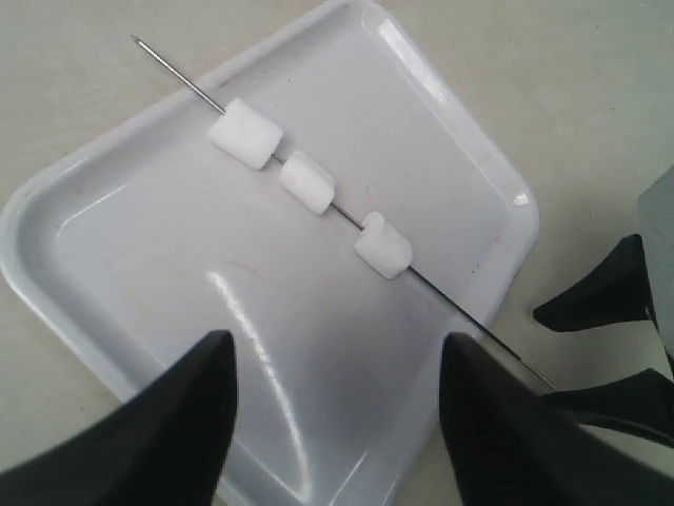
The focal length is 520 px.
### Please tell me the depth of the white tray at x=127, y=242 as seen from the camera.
8.3 inches.

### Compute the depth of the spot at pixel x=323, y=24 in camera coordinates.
12.1 inches.

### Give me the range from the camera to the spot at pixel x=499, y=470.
3.3 inches.

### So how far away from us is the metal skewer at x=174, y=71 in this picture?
9.8 inches.

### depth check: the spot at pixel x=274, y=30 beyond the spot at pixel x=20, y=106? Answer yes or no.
Yes.

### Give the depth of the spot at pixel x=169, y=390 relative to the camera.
3.5 inches.

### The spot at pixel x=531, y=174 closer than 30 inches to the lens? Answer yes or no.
Yes.

